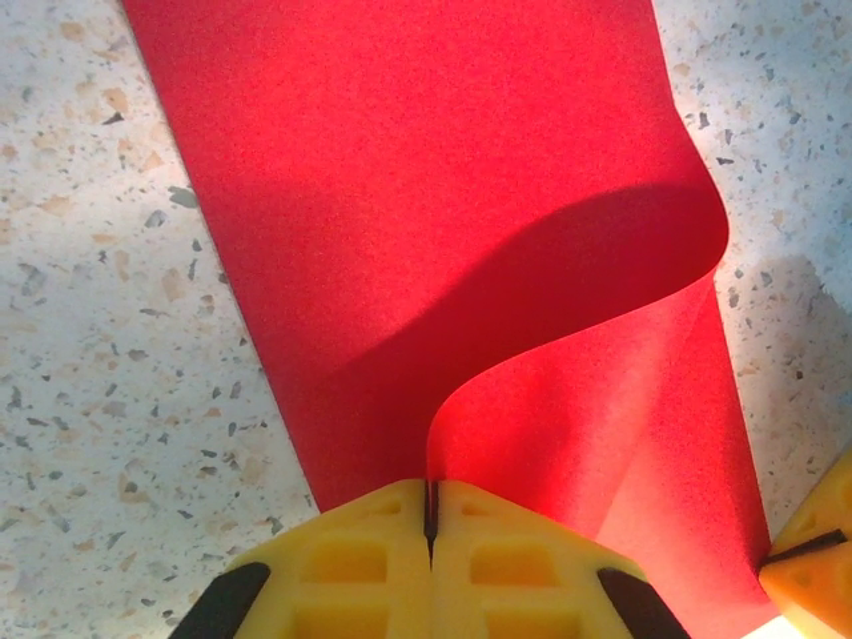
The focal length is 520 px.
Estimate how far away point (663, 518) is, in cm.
11.6
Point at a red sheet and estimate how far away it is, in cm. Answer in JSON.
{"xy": [459, 199], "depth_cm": 9.7}
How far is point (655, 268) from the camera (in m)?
0.109
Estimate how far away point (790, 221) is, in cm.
11.7
